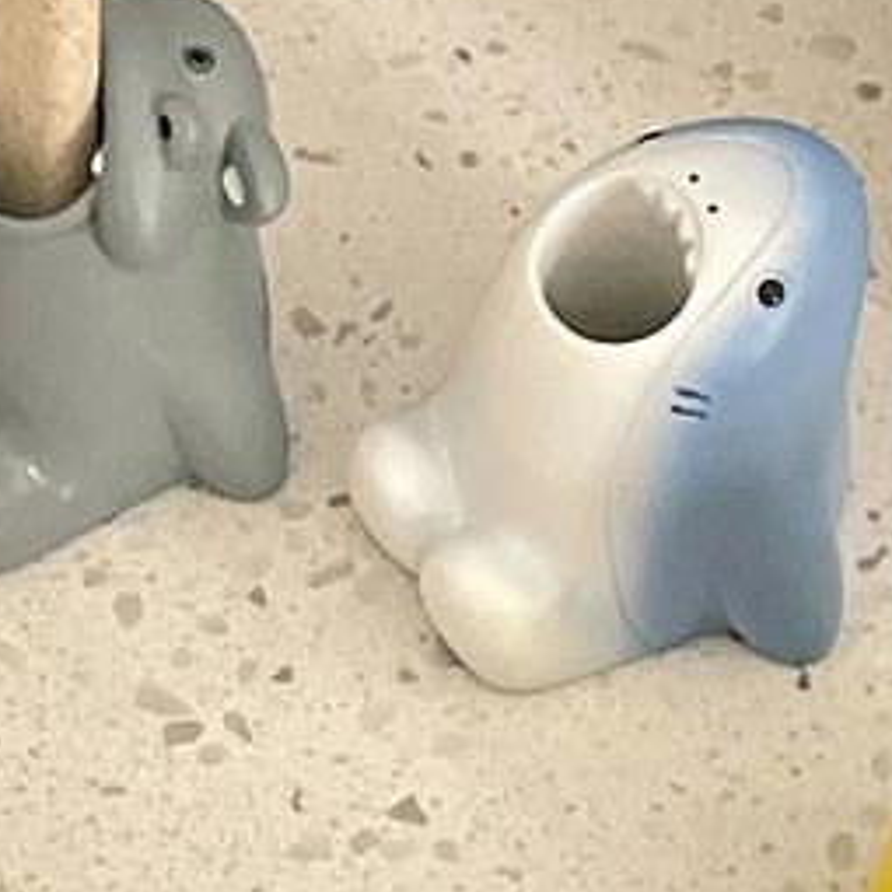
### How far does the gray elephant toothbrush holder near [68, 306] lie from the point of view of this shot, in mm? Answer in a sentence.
The camera sees the gray elephant toothbrush holder near [68, 306] at a depth of 627 mm.

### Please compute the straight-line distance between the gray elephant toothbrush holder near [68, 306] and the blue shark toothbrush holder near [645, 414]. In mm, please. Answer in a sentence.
The distance of the gray elephant toothbrush holder near [68, 306] from the blue shark toothbrush holder near [645, 414] is about 59 mm.

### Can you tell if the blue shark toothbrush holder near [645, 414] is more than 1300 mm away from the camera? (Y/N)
N

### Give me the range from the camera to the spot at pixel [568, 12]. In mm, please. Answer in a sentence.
The spot at pixel [568, 12] has a depth from the camera of 698 mm.

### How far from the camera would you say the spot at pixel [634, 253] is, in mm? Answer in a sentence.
The estimated depth of the spot at pixel [634, 253] from the camera is 625 mm.

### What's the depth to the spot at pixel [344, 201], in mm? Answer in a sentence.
The range from the camera to the spot at pixel [344, 201] is 678 mm.

